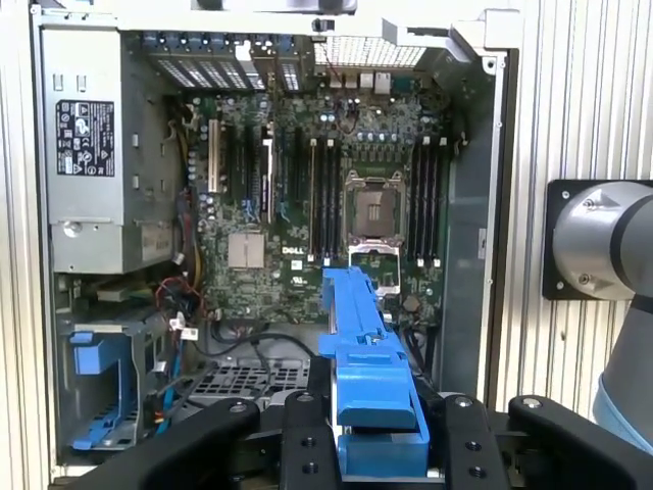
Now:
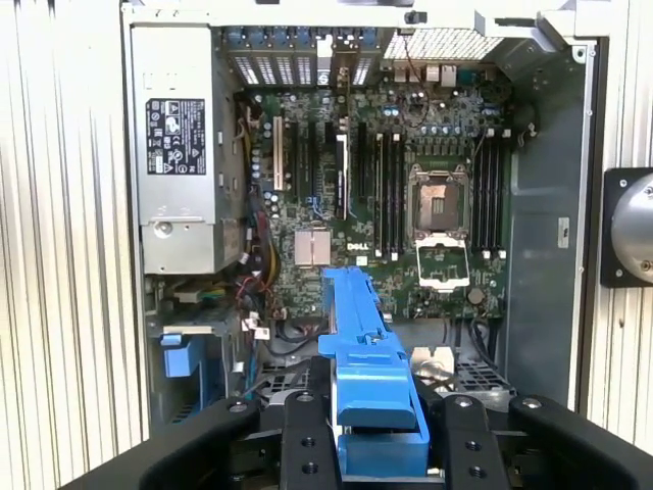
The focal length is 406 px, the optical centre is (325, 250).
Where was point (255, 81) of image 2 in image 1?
[190, 83]
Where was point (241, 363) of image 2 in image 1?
[163, 363]
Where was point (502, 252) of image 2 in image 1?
[436, 261]
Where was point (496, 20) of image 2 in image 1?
[409, 30]
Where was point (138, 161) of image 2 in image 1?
[47, 161]
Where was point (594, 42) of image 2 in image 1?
[504, 54]
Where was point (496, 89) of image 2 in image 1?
[436, 96]
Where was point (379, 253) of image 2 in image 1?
[310, 258]
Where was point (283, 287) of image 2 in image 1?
[218, 288]
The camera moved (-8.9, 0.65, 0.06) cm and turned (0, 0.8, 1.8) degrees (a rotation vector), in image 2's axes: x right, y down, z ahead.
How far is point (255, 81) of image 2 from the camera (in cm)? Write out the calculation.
Same point in image 1: (190, 83)
Lens distortion: small
Corrected for the turn = (190, 83) rotated by (0, -0.8, -1.8) degrees = (178, 87)
Parallax in x = 178 - 255 = -77 px
Pixels from centre = 178 - 325 = -147 px
Depth = (focal length * move right - pixels from centre * move ahead) / parallax = (406 * (-8.9) - (-147) * 0.06) / (-77) = (-3613.4 - (-8.82)) / (-77) = -3604.58 / (-77) = 46.8 cm
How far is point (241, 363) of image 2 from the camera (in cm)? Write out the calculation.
Same point in image 1: (163, 363)
Lens distortion: small
Corrected for the turn = (163, 363) rotated by (0, -0.8, -1.8) degrees = (160, 369)
Parallax in x = 160 - 241 = -81 px
Pixels from centre = 160 - 325 = -165 px
Depth = (focal length * move right - pixels from centre * move ahead) / parallax = (406 * (-8.9) - (-165) * 0.06) / (-81) = (-3613.4 - (-9.9)) / (-81) = -3603.5 / (-81) = 44.5 cm
